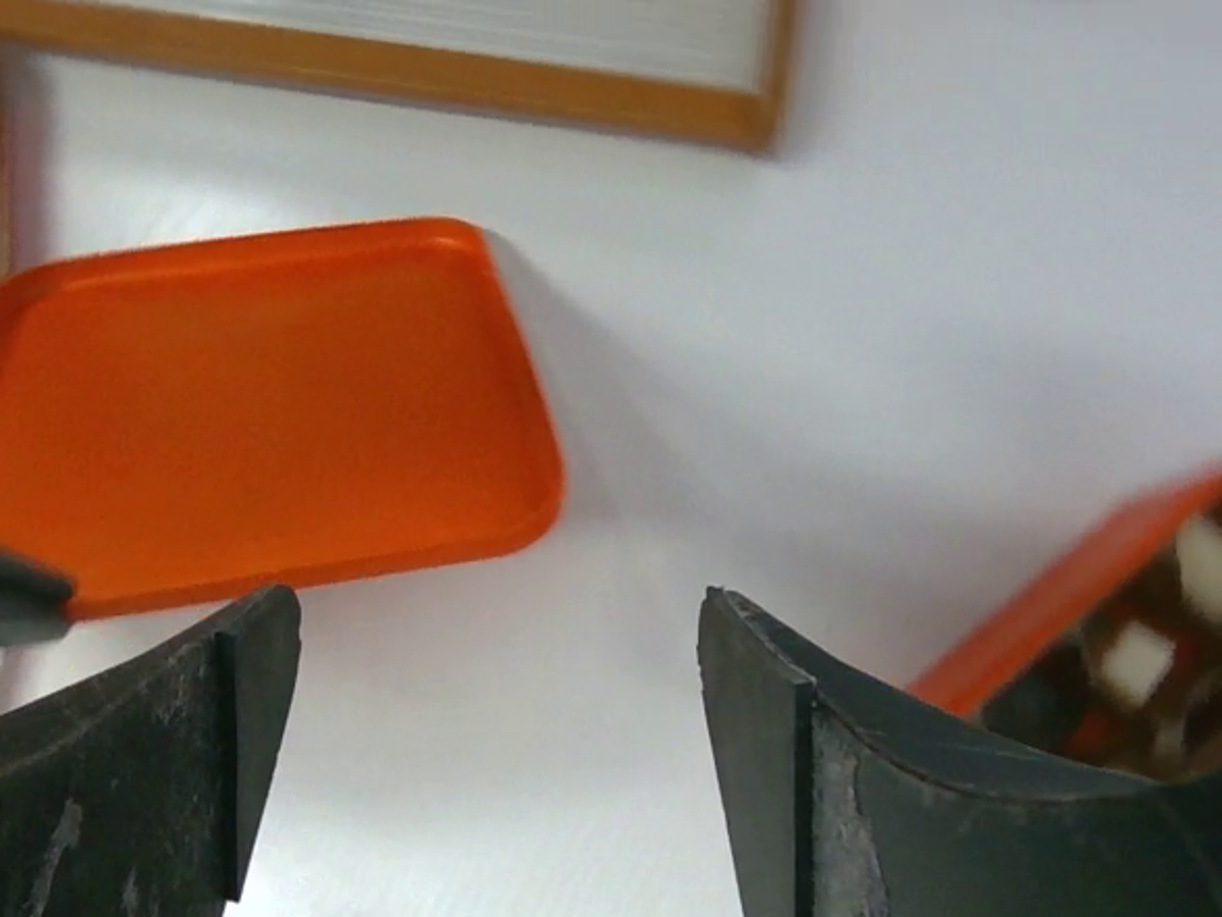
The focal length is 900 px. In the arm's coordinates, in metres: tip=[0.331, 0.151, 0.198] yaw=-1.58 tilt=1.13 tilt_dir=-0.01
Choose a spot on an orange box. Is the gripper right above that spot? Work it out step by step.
Orange box: pixel (1210, 614)
Where the gripper would land: (515, 679)
Offset right in the picture ≈ 0.225 m
Offset up in the picture ≈ 0.017 m
Picture right, in the arm's axes = (cos(yaw), sin(yaw)) = (cos(-1.58), sin(-1.58)) = (-0.009, -1.000)
Picture up, in the arm's axes = (-sin(yaw), cos(yaw)) = (1.000, -0.009)
Move = offset right × picture right + offset up × picture up = 0.225 × (-0.009, -1.000) + 0.017 × (1.000, -0.009) = (0.015, -0.225) m
Goal = tip + move = (0.331, 0.151) + (0.015, -0.225) = (0.346, -0.074) m
Length of the move = √(0.015² + (-0.225)²) = 0.225 m
Lined up (within 0.02 m)? 0.225 ≥ 0.02, so no
